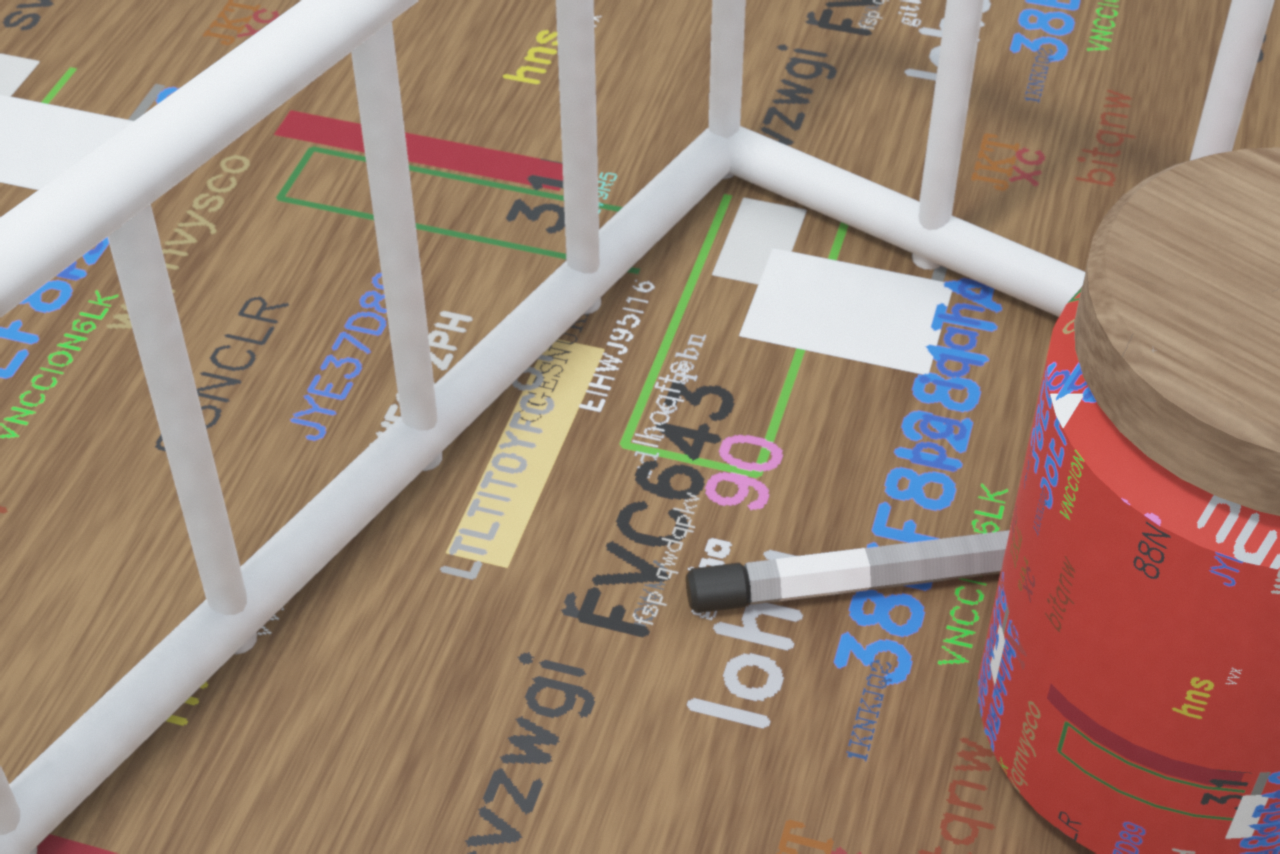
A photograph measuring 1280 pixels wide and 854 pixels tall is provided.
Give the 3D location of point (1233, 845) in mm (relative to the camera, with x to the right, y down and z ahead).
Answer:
(90, 63, 293)

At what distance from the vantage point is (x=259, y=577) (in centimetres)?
33.5

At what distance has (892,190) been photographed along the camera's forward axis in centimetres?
42.3

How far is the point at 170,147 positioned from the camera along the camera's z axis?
26.4 cm

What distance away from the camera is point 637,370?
15.17 inches

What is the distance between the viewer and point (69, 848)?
0.312 metres

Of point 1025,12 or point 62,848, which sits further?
point 1025,12

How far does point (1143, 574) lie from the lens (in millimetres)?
258

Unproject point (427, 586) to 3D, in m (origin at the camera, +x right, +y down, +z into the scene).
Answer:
(-0.038, 0.029, 0.348)

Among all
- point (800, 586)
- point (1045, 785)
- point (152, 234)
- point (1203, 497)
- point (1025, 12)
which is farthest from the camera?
point (1025, 12)

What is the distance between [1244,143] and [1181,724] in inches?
7.89

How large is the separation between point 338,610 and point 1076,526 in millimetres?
140

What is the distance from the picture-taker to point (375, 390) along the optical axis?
38.2 cm

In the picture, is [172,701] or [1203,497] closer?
[1203,497]

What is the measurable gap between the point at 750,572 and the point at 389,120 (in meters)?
0.101

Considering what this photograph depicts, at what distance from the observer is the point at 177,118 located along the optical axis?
26.6 centimetres

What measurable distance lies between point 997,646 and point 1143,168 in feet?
0.528

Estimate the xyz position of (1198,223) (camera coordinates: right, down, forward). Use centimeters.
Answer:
(7.5, -2.7, 26.0)

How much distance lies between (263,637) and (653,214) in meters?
0.123

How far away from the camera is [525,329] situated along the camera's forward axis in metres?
0.377

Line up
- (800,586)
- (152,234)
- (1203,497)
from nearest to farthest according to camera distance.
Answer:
1. (1203,497)
2. (152,234)
3. (800,586)

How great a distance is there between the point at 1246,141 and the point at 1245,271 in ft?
0.635

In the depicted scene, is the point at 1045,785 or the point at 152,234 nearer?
the point at 152,234
